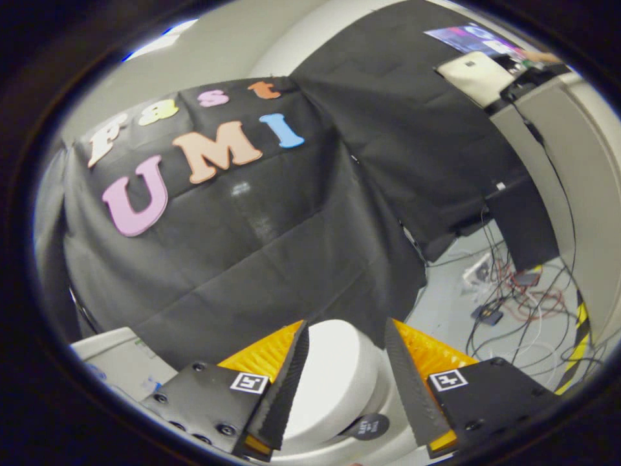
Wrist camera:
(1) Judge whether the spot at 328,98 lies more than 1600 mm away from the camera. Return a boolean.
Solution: False
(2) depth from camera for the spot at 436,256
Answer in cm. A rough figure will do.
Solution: I'd say 104 cm.
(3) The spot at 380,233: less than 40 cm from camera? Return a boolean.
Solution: False
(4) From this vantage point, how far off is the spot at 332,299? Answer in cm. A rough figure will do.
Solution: Depth: 74 cm.
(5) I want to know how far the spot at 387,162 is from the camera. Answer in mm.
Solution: I'd say 1039 mm.
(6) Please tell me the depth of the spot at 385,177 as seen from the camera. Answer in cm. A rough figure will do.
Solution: It's about 108 cm away.
